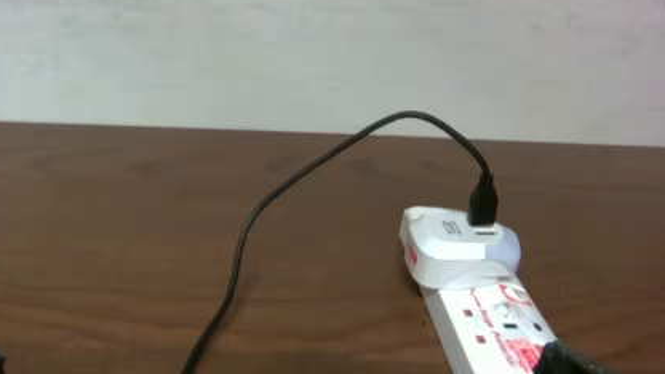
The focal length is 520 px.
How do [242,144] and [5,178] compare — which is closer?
[5,178]

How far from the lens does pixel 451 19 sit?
1.902 feet

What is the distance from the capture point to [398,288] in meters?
0.377

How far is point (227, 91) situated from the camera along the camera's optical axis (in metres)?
0.587

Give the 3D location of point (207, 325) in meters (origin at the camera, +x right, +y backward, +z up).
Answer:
(-0.080, -0.321, -0.089)

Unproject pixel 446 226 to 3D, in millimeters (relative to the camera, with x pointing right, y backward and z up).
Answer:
(73, -353, -26)

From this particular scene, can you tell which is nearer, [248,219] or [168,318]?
[168,318]

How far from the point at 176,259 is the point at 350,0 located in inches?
13.17

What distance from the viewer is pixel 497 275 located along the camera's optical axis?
1.125ft

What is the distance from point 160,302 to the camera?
33.7 cm

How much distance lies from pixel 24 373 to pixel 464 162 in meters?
0.451

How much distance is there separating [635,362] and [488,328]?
0.336ft

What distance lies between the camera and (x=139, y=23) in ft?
1.768

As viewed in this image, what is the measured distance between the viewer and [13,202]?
42.7cm

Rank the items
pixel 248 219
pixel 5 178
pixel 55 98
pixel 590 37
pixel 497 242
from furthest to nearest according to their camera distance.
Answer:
pixel 590 37, pixel 55 98, pixel 5 178, pixel 248 219, pixel 497 242

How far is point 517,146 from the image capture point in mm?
622

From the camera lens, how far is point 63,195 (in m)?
0.443

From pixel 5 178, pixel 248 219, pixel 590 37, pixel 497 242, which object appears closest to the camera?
pixel 497 242

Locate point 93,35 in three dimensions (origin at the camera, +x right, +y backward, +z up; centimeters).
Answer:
(-25.6, -53.2, 16.2)

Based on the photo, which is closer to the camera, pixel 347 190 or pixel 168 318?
pixel 168 318

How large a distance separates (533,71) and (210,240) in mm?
417

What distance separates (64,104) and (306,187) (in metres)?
0.305

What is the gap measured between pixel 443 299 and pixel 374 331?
0.048m
